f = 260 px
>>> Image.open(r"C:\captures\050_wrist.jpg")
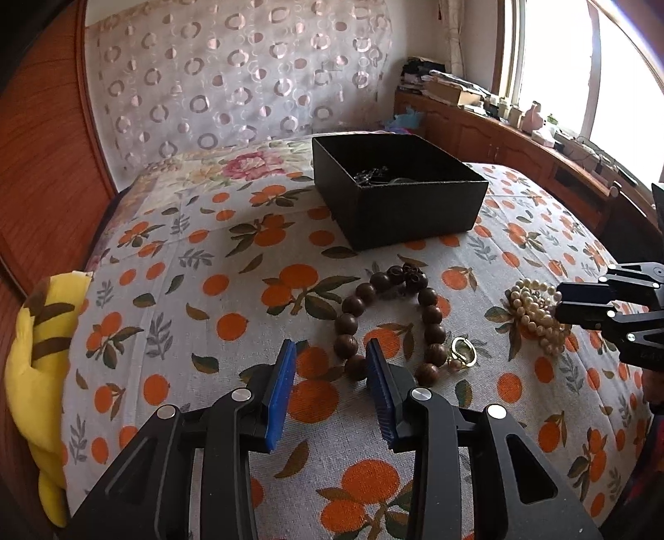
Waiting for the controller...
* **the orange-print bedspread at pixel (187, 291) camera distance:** 17.1cm
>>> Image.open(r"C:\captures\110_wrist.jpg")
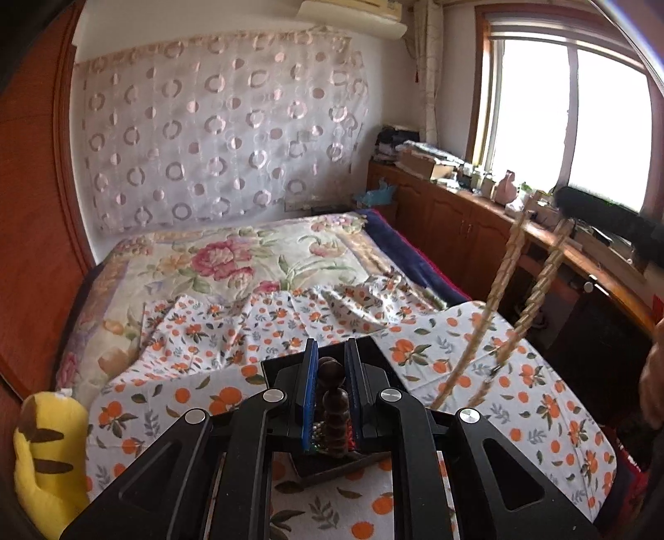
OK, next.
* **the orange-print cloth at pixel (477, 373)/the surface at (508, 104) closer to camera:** the orange-print cloth at pixel (477, 373)
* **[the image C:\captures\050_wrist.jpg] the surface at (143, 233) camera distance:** 22.5cm
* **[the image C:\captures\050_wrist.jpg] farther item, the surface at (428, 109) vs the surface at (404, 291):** the surface at (428, 109)
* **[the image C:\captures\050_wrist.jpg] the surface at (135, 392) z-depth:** 11.6cm
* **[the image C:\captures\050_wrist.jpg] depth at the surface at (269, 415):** 7.0cm
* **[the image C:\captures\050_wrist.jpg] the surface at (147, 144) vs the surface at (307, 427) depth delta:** 125.2cm
